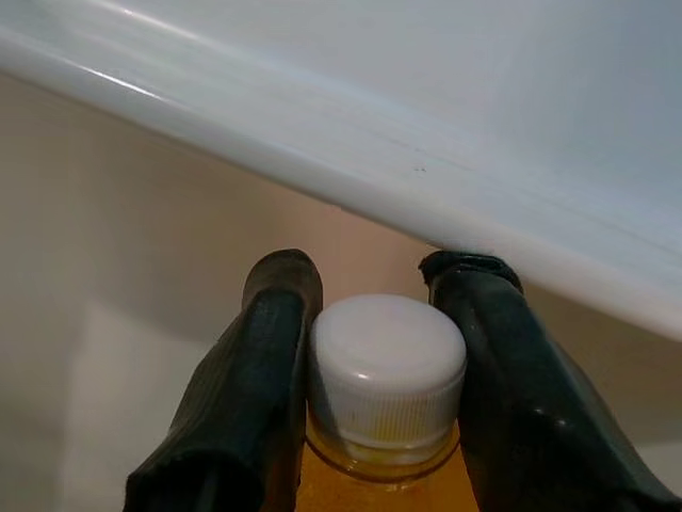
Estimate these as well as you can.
Please estimate how far the bottle at (386, 376) lies from the spot at (519, 300). Roughly is fine.
27 mm

What depth does the camera see the spot at (319, 332) at? Roughly is fine.
67 mm

please estimate depth for the spot at (304, 325)
Roughly is fine.
66 mm

how far away is the spot at (443, 364) from the spot at (452, 333)
Roughly is fine.
6 mm

